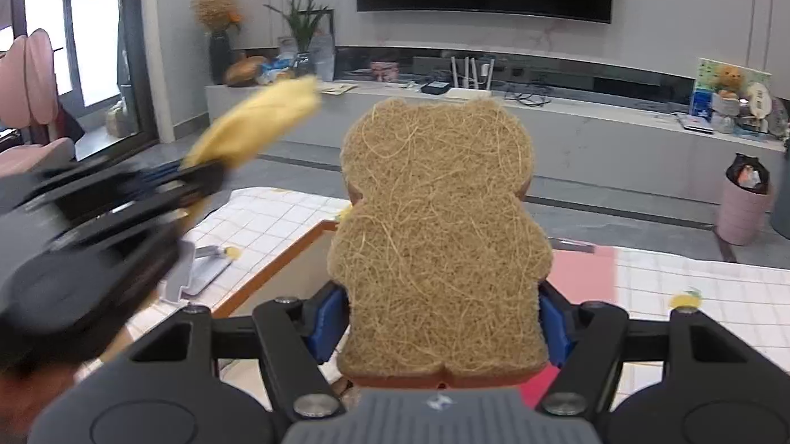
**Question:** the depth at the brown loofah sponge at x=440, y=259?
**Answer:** 0.11 meters.

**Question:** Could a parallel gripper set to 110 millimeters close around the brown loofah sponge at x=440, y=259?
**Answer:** Yep.

